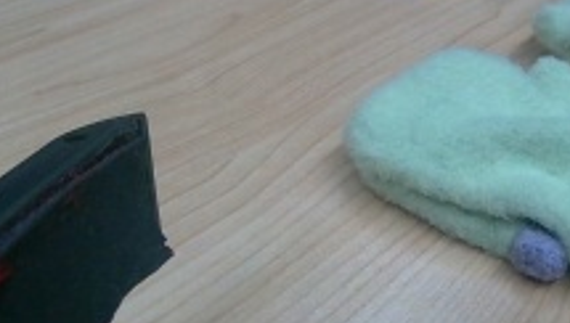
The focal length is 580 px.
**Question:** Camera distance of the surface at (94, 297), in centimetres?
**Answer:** The surface at (94, 297) sits about 8.0cm away.

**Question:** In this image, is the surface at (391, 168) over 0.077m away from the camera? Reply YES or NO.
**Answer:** YES

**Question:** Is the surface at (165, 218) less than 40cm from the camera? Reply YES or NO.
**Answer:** YES

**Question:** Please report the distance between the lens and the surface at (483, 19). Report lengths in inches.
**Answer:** Its depth is about 10.4in.

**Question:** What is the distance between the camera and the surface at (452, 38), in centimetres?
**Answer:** 25.4cm from the camera.

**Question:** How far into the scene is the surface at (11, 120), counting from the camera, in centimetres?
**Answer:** It's 24.0cm away.

